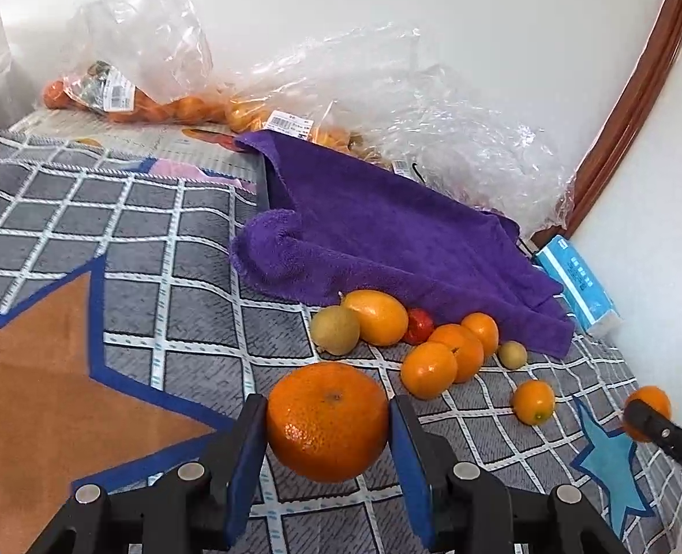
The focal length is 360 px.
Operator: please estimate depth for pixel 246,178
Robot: 311 millimetres
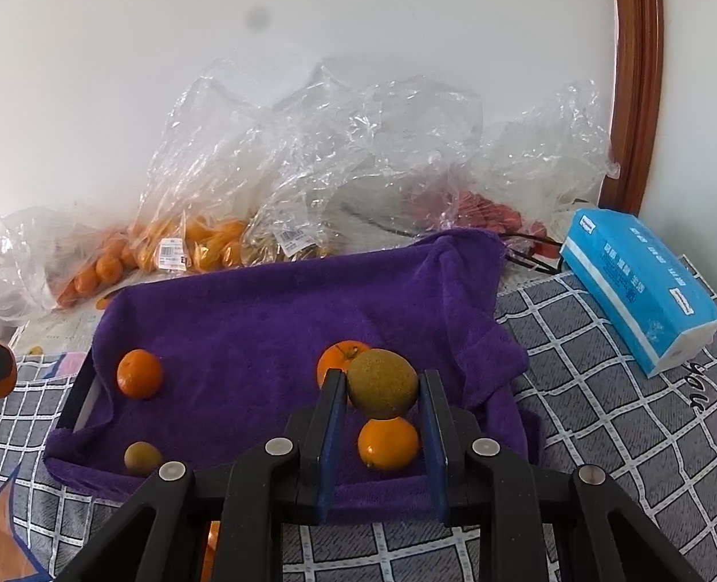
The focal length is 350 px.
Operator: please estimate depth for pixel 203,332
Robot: 296 millimetres
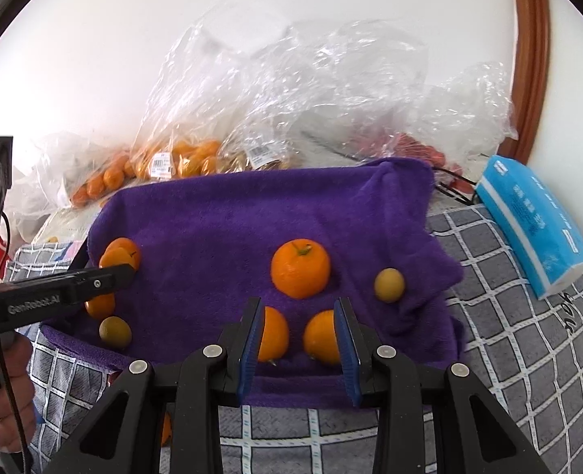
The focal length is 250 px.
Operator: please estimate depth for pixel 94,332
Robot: 160 millimetres
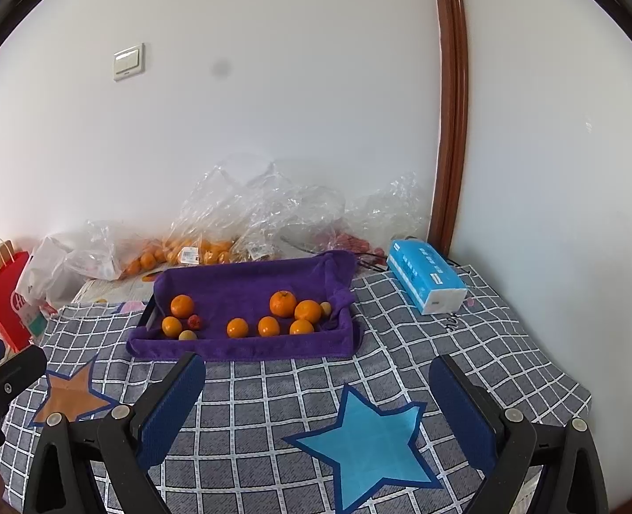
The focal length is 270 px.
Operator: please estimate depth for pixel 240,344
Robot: 334 millimetres
